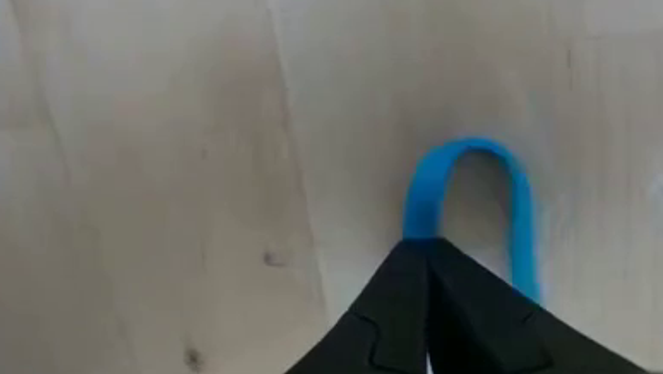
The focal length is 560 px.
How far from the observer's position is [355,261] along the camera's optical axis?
0.355 feet

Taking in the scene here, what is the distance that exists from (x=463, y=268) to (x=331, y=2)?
0.158ft

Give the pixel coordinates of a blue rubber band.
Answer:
(473,215)

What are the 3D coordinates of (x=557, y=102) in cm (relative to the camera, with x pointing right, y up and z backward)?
(3.8, 1.4, -9.0)

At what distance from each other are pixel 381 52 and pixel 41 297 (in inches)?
3.54

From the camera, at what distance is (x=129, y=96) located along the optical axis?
102 millimetres

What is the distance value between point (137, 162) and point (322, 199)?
0.04 m

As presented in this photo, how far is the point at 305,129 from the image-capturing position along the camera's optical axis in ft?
0.33

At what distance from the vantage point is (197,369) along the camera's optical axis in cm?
12.5

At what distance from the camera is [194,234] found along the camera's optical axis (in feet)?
0.37

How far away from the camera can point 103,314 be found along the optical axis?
123mm

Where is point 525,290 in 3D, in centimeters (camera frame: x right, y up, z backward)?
(3.7, -2.0, -10.4)

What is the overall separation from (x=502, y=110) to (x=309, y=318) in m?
0.06

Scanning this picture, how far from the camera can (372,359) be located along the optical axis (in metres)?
0.06

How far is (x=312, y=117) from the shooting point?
3.86 inches
